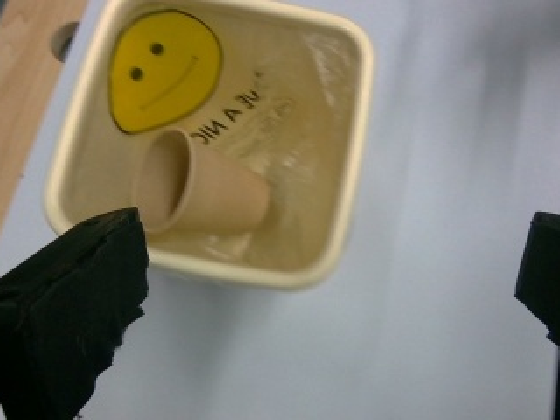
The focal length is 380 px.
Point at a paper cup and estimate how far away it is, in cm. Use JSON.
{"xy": [198, 193], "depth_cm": 24.0}
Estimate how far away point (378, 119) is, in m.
0.362
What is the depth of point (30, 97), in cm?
39.0
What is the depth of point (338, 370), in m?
0.316
